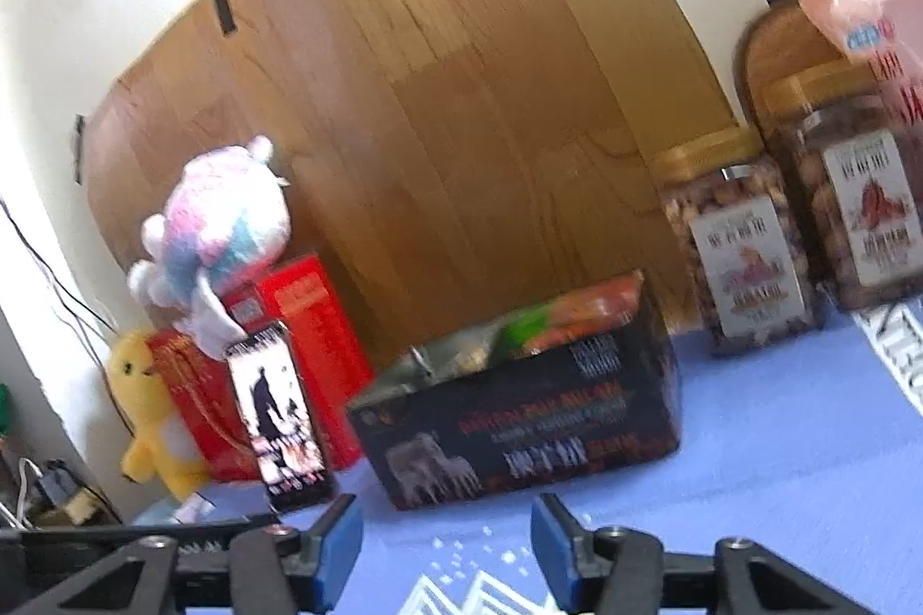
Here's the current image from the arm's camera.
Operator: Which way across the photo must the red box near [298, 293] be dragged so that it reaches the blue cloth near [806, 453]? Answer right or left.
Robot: right
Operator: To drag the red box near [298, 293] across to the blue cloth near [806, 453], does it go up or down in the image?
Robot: down
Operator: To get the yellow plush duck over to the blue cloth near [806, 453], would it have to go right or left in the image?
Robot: right
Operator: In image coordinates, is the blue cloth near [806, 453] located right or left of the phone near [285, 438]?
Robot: right
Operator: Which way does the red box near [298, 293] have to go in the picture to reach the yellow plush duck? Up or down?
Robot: down
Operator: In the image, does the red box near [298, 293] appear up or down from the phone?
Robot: up
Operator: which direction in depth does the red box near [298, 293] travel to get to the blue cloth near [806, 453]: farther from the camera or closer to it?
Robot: closer
